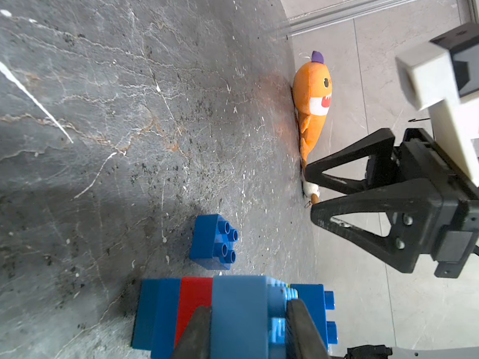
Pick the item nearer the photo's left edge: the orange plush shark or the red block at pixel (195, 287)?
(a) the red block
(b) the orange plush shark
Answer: a
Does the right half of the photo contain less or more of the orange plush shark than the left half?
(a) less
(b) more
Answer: b
